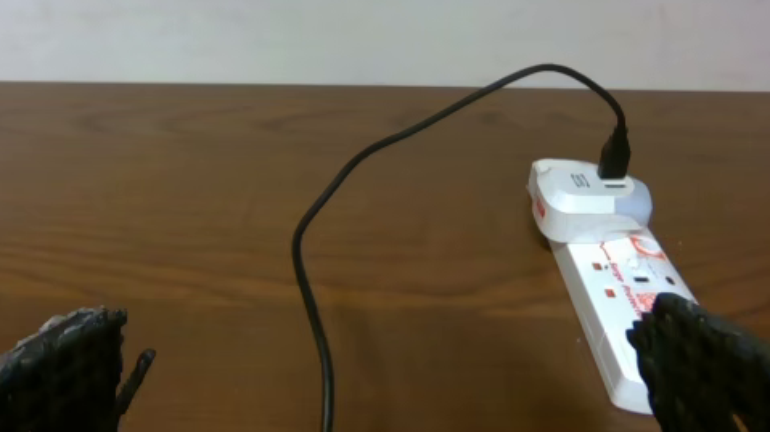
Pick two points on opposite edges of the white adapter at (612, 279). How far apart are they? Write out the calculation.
Actual size ≈ 6.5 cm
Endpoints: (571, 297), (666, 257)
Size in pixels = √((666 − 571)² + (297 − 257)²) = 103 px
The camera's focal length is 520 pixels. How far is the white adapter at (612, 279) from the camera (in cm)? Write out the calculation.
Depth = focal length × actual size / size in pixels = 520 × 6.5 / 103 = 32.8 cm
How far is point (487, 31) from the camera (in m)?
0.58
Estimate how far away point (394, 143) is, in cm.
50.2
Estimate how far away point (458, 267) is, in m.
0.35
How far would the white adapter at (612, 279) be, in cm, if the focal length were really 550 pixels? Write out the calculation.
Depth = focal length × actual size / size in pixels = 550 × 6.5 / 103 = 34.7 cm
